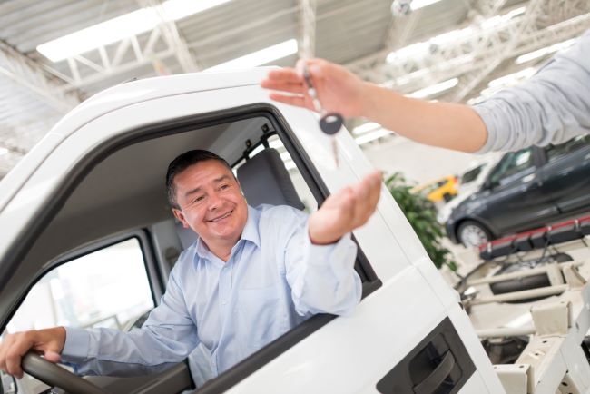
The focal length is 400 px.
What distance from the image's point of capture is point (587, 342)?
226cm

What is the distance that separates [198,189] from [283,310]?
56 centimetres

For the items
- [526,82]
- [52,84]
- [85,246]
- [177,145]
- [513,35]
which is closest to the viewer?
[526,82]

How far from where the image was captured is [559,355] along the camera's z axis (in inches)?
59.5

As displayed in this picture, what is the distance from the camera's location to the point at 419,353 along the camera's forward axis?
104 centimetres

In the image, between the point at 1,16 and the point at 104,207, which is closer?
the point at 104,207

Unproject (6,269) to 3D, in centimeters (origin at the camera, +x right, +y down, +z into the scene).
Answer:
(-58, 15, 81)

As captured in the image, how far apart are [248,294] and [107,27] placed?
5839 millimetres

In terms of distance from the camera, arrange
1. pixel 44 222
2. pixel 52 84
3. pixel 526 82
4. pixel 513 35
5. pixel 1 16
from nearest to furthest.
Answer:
1. pixel 44 222
2. pixel 526 82
3. pixel 1 16
4. pixel 52 84
5. pixel 513 35

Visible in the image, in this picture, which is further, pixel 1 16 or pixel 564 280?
pixel 1 16

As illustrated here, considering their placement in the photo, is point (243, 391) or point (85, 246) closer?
point (243, 391)

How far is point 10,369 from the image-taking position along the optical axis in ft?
3.29

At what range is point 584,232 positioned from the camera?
3.01 m

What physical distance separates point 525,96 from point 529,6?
11.8 m

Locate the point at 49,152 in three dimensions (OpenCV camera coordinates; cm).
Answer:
(-55, -10, 89)

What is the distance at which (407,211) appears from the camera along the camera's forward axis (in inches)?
189

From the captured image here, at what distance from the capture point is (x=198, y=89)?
109cm

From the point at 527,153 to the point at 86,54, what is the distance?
22.9 ft

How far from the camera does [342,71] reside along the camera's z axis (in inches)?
30.9

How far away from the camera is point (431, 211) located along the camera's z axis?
4.88 m

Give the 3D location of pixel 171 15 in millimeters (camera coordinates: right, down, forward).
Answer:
(-1848, -2701, 5969)

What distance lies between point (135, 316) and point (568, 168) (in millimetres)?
5321

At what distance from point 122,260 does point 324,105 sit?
2081mm
